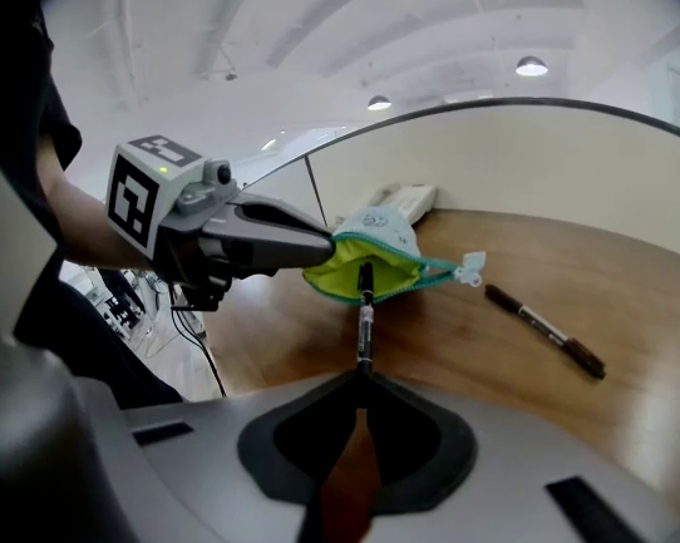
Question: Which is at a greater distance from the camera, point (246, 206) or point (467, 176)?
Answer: point (467, 176)

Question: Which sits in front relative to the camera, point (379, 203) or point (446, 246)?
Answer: point (446, 246)

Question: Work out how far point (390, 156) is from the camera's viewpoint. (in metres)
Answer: 0.502

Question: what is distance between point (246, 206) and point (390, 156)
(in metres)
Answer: 0.497

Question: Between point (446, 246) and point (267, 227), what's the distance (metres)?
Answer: 0.283

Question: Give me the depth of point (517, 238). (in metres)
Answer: 0.248

